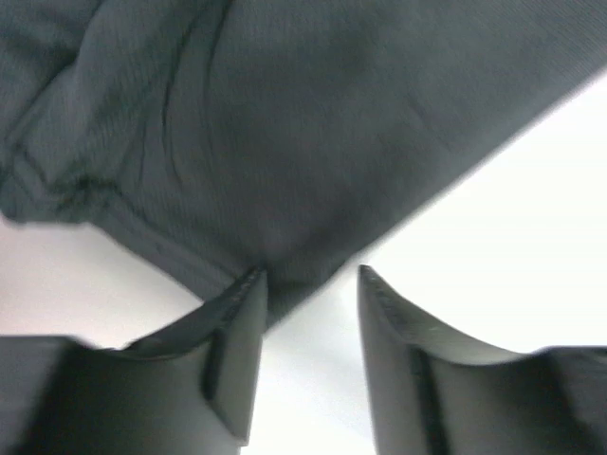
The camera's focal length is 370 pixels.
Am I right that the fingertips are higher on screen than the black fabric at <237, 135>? no
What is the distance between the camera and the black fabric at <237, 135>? 11.7 cm
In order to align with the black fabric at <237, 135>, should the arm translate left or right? left
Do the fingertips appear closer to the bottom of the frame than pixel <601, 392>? no
